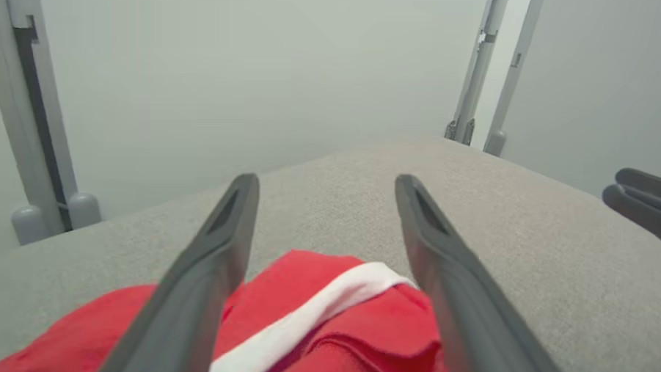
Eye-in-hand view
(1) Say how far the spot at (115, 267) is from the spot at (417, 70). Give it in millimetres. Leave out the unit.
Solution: 838
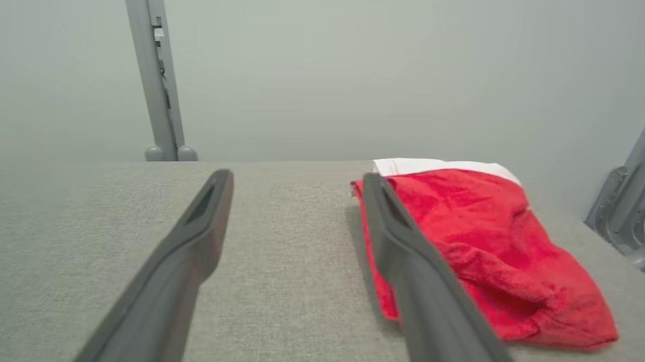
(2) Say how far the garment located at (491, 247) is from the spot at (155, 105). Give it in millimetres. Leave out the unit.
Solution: 635
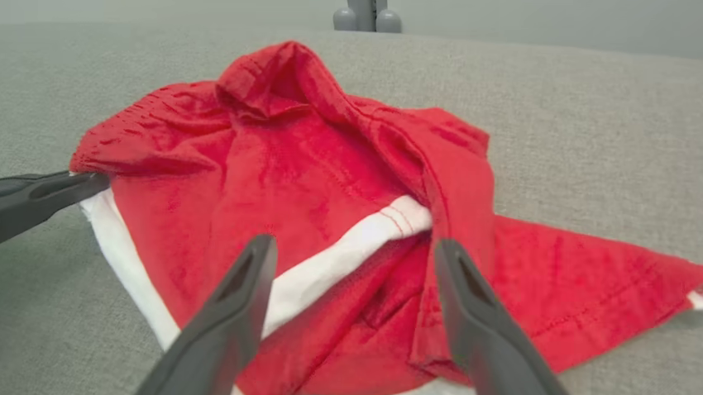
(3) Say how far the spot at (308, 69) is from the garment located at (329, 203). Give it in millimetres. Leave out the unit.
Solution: 63
